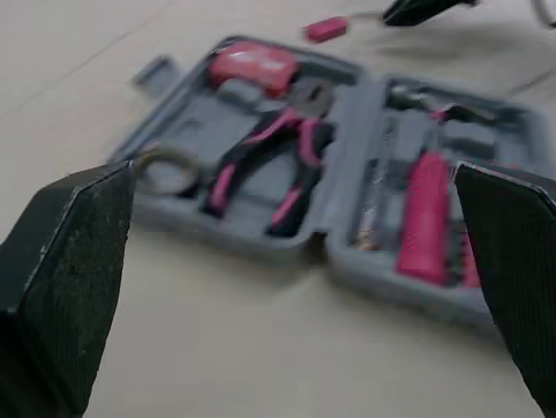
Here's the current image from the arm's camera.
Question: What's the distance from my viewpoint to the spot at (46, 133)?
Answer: 0.282 m

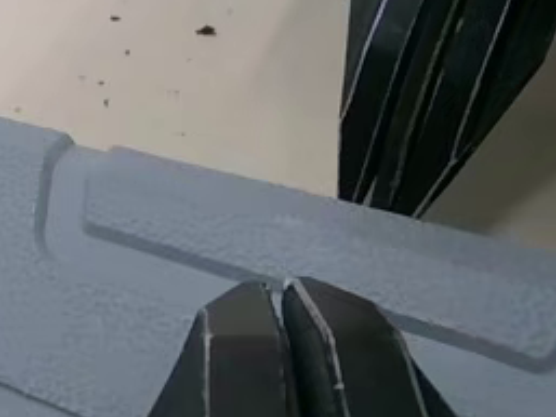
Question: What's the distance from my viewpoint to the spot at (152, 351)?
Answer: 0.104 m

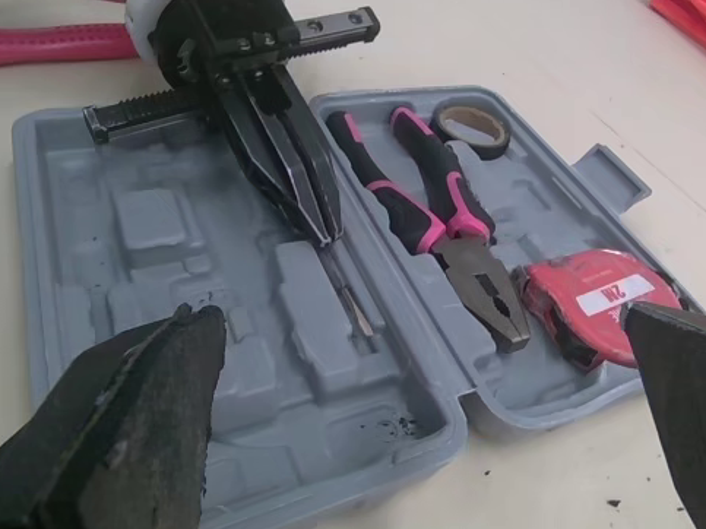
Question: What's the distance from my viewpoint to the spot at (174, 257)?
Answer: 0.214 m

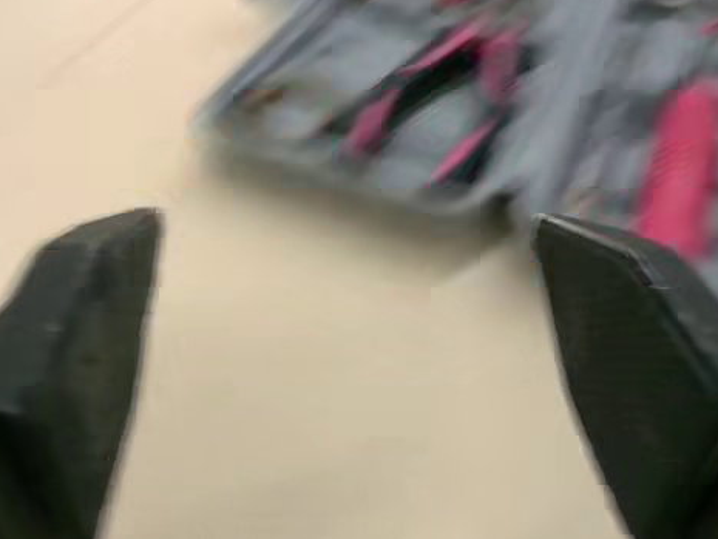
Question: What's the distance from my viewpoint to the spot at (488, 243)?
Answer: 0.211 m

